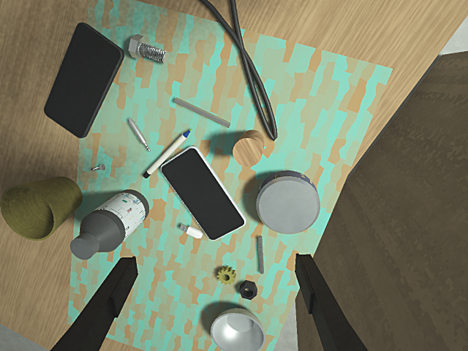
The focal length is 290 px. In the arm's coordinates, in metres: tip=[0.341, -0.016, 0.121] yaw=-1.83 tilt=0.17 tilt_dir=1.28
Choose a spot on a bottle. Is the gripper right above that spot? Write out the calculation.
Bottle: at (110, 224)
Going straight down, the gripper lands at: (252, 162)
Offset right in the image ≈ -0.179 m
Offset up in the image ≈ -0.077 m
Image right, in the arm's axes = (cos(yaw), sin(yaw)) = (cos(-1.83), sin(-1.83)) = (-0.256, -0.967)
Image up, in the arm's axes = (-sin(yaw), cos(yaw)) = (0.967, -0.256)
Move = offset right × image right + offset up × image up = -0.179 × (-0.256, -0.967) + (-0.077) × (0.967, -0.256) = (-0.029, 0.193) m
Target = tip + move = (0.341, -0.016) + (-0.029, 0.193) = (0.312, 0.177) m
Distance to move = √((-0.029)² + 0.193²) = 0.195 m
Lined up (within 0.02 m)? 0.195 ≥ 0.02, so no
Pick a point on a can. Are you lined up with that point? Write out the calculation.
Can: at (288, 202)
Going straight down, the gripper lands at: (252, 162)
Offset right in the image ≈ 0.046 m
Offset up in the image ≈ -0.061 m
Image right, in the arm's axes = (cos(yaw), sin(yaw)) = (cos(-1.83), sin(-1.83)) = (-0.256, -0.967)
Image up, in the arm's axes = (-sin(yaw), cos(yaw)) = (0.967, -0.256)
Move = offset right × image right + offset up × image up = 0.046 × (-0.256, -0.967) + (-0.061) × (0.967, -0.256) = (-0.071, -0.029) m
Target = tip + move = (0.341, -0.016) + (-0.071, -0.029) = (0.270, -0.045) m
Distance to move = √((-0.071)² + (-0.029)²) = 0.077 m
Lined up (within 0.02 m)? 0.077 ≥ 0.02, so no
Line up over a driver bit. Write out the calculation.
Driver bit: at (202, 112)
Going straight down, the gripper lands at: (252, 162)
Offset right in the image ≈ -0.073 m
Offset up in the image ≈ 0.053 m
Image right, in the arm's axes = (cos(yaw), sin(yaw)) = (cos(-1.83), sin(-1.83)) = (-0.256, -0.967)
Image up, in the arm's axes = (-sin(yaw), cos(yaw)) = (0.967, -0.256)
Move = offset right × image right + offset up × image up = -0.073 × (-0.256, -0.967) + 0.053 × (0.967, -0.256) = (0.070, 0.057) m
Target = tip + move = (0.341, -0.016) + (0.070, 0.057) = (0.411, 0.041) m
Distance to move = √(0.070² + 0.057²) = 0.090 m
Lined up before moving (within 0.02 m)? 0.090 ≥ 0.02, so no
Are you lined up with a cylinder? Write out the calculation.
Cylinder: at (249, 148)
Going straight down, the gripper lands at: (252, 162)
Offset right in the image ≈ -0.002 m
Offset up in the image ≈ 0.017 m
Image right, in the arm's axes = (cos(yaw), sin(yaw)) = (cos(-1.83), sin(-1.83)) = (-0.256, -0.967)
Image up, in the arm's axes = (-sin(yaw), cos(yaw)) = (0.967, -0.256)
Move = offset right × image right + offset up × image up = -0.002 × (-0.256, -0.967) + 0.017 × (0.967, -0.256) = (0.017, -0.002) m
Target = tip + move = (0.341, -0.016) + (0.017, -0.002) = (0.358, -0.018) m
Distance to move = √(0.017² + (-0.002)²) = 0.017 m
Lined up (within 0.02 m)? 0.017 < 0.02, so yes
